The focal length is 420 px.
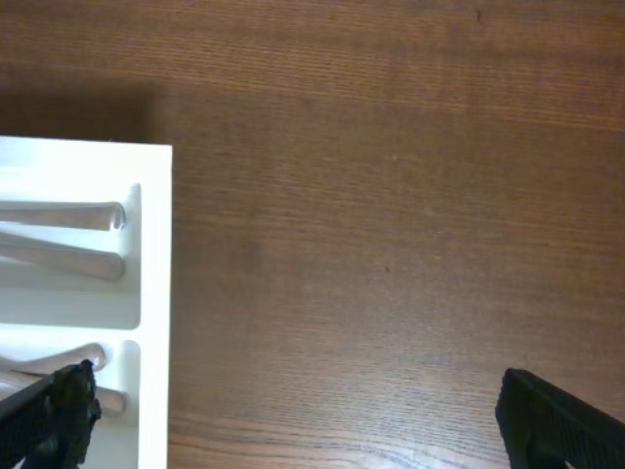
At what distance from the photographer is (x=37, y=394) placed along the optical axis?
0.074 meters

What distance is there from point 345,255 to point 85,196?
192mm

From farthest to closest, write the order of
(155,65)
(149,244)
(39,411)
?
(155,65), (149,244), (39,411)

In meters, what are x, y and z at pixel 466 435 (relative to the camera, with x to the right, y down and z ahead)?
(0.118, 0.154, 0.326)

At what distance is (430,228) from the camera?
311 mm

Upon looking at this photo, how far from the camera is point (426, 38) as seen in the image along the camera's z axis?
29.9 centimetres

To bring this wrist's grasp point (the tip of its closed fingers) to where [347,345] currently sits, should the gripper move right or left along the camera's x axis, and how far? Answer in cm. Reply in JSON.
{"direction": "right", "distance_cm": 3.0}

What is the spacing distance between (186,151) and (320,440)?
0.239 meters

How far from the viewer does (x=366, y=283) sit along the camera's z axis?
0.313 meters

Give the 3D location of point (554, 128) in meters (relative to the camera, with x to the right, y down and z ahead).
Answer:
(0.172, -0.076, 0.307)

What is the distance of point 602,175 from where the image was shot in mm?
312

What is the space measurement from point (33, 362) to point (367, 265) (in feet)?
0.847

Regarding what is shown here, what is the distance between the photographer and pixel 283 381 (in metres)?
0.317

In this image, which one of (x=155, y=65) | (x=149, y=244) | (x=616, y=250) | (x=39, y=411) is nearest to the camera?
(x=39, y=411)

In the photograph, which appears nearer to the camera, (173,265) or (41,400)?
(41,400)

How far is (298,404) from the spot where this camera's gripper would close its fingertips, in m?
0.243

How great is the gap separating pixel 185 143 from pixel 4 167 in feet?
0.368

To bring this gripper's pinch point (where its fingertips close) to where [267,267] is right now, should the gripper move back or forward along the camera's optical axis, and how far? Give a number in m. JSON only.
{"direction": "forward", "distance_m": 0.214}

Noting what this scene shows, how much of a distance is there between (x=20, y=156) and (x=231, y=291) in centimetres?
16.0

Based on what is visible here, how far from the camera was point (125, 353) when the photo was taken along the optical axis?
30.5cm

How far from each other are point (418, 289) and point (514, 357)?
90 millimetres

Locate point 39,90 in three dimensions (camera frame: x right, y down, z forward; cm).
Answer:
(-19.6, -10.3, 29.2)

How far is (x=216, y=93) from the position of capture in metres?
0.297

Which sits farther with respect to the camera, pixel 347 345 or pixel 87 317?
pixel 347 345

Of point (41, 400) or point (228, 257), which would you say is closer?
point (41, 400)

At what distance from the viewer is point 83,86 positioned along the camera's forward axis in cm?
29.3

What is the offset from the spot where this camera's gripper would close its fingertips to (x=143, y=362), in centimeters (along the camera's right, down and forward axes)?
(-10.2, 4.7, 16.7)
